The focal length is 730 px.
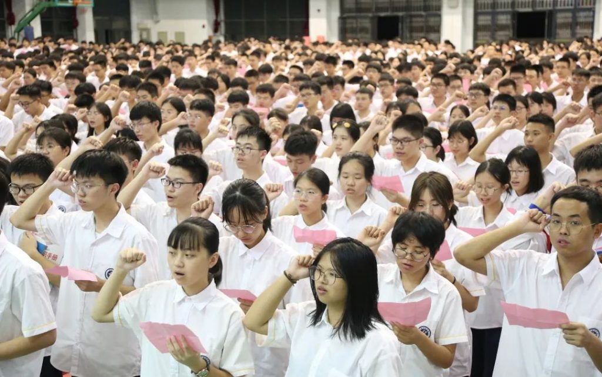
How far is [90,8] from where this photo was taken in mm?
24406

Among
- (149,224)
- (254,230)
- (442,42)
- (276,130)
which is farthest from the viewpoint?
(442,42)

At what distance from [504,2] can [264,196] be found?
2102 cm

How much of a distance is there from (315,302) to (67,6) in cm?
2456

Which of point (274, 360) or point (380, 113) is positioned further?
point (380, 113)

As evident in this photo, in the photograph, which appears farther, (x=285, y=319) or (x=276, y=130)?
(x=276, y=130)

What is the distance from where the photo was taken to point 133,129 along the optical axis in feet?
18.1

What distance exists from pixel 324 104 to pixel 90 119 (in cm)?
291

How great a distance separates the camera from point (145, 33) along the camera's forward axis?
25.9 meters

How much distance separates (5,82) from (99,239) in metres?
7.19

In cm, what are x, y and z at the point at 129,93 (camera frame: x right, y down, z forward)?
(-182, -100, 769)

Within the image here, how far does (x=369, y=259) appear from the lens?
234cm

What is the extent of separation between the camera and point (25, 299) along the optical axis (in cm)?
268

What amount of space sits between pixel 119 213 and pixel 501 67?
8792 millimetres

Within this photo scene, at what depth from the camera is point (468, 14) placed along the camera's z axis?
22641 mm

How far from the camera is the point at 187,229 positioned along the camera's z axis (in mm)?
2650

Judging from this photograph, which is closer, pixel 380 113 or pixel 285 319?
pixel 285 319

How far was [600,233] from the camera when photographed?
2.86 metres

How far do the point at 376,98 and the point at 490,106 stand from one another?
1.74 m

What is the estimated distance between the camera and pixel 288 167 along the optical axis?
4.98m

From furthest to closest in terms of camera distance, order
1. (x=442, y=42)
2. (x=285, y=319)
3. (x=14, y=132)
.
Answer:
(x=442, y=42), (x=14, y=132), (x=285, y=319)

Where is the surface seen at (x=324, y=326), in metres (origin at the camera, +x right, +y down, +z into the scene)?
(0.08, 0.45, 2.38)

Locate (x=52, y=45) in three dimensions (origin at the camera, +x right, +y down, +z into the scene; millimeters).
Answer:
(-6118, -3511, 17844)
